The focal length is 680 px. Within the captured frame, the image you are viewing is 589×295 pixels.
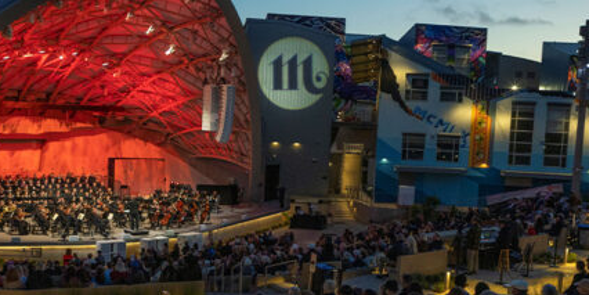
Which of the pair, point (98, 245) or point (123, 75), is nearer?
point (98, 245)

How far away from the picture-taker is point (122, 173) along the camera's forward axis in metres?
39.4

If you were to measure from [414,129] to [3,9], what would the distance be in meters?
23.5

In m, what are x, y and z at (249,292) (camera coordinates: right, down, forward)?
(-1.10, 3.54, 16.28)

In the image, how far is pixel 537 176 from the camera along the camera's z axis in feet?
122

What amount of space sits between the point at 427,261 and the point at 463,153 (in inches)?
892

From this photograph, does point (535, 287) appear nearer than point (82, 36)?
Yes

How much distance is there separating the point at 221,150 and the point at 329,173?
33.6 ft

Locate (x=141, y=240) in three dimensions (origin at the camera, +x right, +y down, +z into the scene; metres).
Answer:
(-5.04, 3.05, 22.01)

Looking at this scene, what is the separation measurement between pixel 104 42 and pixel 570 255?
22.1m

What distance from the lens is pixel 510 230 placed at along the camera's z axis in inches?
658

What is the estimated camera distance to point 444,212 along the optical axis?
31666 mm

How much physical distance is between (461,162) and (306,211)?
9535 millimetres

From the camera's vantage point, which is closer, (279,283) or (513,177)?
(279,283)

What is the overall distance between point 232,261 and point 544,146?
2522 cm

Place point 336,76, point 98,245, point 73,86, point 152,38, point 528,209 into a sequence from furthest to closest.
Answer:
point 336,76 → point 73,86 → point 152,38 → point 528,209 → point 98,245

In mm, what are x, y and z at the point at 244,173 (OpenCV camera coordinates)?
(-2924, 1528, 38923)

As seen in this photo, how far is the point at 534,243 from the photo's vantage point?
59.9ft

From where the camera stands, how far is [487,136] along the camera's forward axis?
37922 millimetres

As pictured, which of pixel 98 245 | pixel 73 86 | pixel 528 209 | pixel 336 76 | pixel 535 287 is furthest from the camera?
pixel 336 76

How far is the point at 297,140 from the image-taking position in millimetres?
40865

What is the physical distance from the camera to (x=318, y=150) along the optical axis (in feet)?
135

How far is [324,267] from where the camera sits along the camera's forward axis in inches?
576
